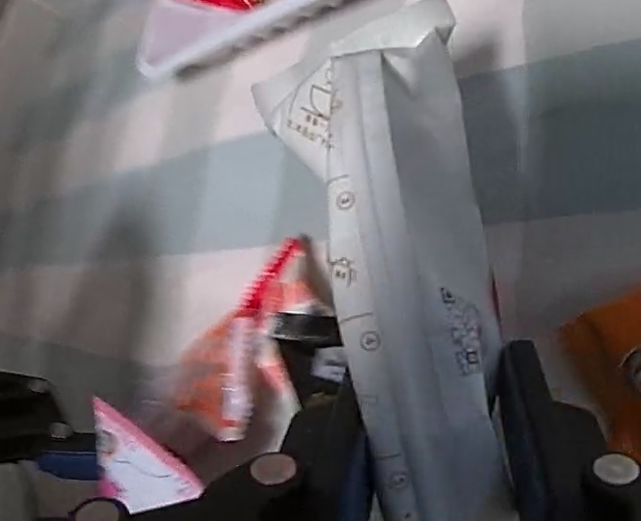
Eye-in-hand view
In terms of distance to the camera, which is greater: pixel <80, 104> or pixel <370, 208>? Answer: pixel <80, 104>
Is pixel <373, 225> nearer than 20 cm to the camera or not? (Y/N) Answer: Y
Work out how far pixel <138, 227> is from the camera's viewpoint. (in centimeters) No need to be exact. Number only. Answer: 32
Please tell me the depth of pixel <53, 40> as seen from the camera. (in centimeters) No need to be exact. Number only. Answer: 56
